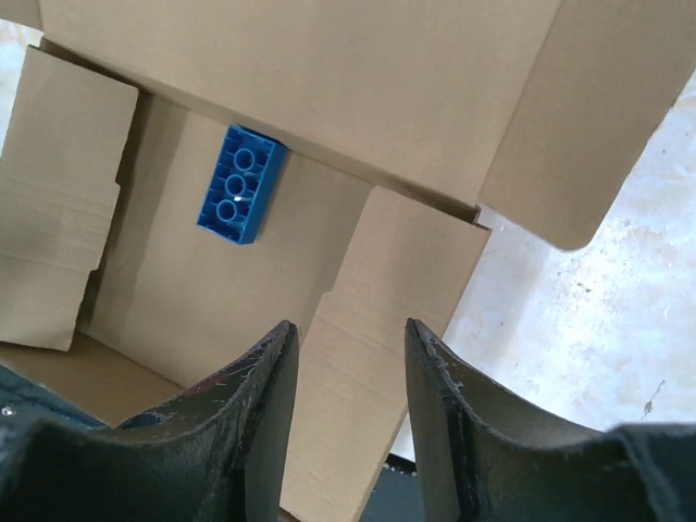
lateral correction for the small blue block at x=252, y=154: left
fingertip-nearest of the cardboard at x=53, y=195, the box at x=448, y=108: the box
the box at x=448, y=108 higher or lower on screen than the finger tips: higher
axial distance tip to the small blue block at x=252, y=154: 6 inches
